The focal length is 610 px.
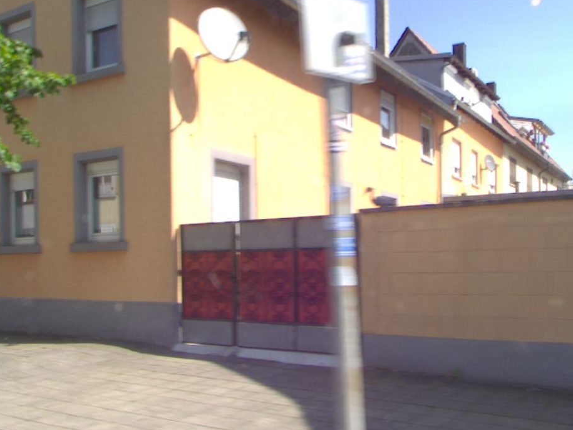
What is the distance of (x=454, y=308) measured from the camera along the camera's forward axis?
7.07 metres

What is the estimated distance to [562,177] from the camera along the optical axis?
40590mm

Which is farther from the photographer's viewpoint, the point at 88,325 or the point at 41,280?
the point at 41,280

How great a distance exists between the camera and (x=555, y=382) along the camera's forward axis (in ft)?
20.9

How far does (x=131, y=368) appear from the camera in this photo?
8.04 meters

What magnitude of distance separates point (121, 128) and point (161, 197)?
1.50 metres

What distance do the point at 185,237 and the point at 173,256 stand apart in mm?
336

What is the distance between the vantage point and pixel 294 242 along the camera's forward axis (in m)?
8.57

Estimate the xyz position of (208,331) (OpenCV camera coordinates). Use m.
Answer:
(-1.20, 1.72, 9.36)

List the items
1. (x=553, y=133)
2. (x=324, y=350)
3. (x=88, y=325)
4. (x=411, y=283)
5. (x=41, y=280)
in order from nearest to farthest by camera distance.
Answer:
(x=411, y=283) < (x=324, y=350) < (x=88, y=325) < (x=41, y=280) < (x=553, y=133)

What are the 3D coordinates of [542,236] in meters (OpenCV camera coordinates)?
(2.77, 0.22, 6.58)

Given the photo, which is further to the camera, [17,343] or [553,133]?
[553,133]

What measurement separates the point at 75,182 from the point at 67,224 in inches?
29.1

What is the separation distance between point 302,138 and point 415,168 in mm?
6361

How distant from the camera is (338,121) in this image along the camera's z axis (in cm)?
315

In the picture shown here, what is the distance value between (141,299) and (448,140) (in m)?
14.0

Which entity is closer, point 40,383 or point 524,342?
point 524,342

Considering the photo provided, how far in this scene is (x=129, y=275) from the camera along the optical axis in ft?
33.7

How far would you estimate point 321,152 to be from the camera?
13.9 metres

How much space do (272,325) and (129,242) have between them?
10.0 feet

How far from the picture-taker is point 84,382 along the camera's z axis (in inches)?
284

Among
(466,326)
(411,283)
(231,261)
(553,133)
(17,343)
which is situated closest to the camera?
(466,326)

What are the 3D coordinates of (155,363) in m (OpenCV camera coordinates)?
(-1.79, 1.95, 8.34)
